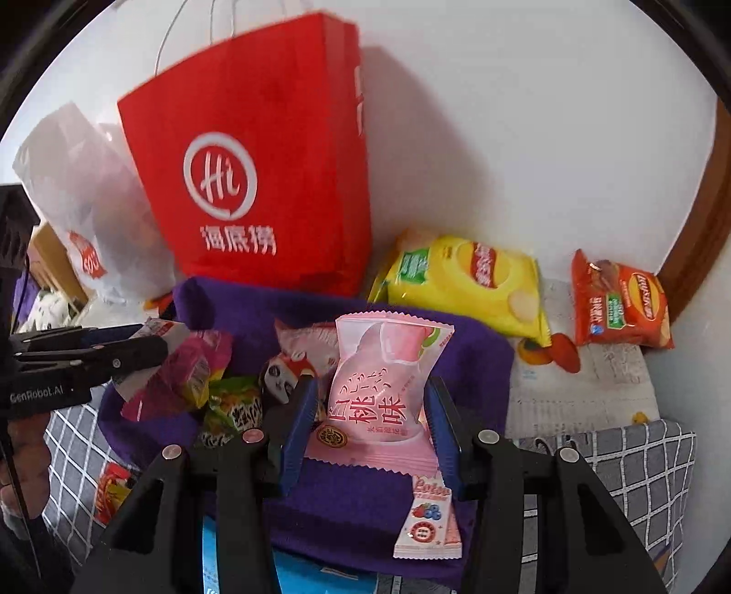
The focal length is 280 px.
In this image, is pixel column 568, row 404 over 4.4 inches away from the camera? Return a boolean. true
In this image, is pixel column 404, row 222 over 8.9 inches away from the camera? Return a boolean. true
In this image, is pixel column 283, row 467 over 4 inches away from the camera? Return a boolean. false
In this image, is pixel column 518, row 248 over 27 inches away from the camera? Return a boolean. false
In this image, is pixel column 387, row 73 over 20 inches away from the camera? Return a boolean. false
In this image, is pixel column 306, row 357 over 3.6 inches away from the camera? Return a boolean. true
